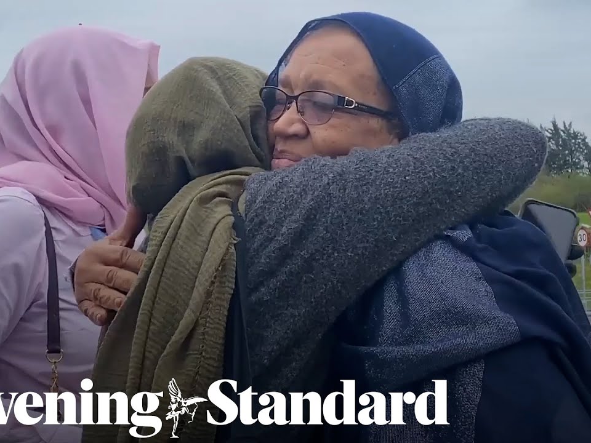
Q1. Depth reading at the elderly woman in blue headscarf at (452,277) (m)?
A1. 1.14

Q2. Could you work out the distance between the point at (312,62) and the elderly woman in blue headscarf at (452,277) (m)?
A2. 0.32

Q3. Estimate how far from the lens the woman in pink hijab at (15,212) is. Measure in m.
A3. 1.40

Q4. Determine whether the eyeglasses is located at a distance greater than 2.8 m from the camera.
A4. Nope.

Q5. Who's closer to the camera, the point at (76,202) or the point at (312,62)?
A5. point at (312,62)

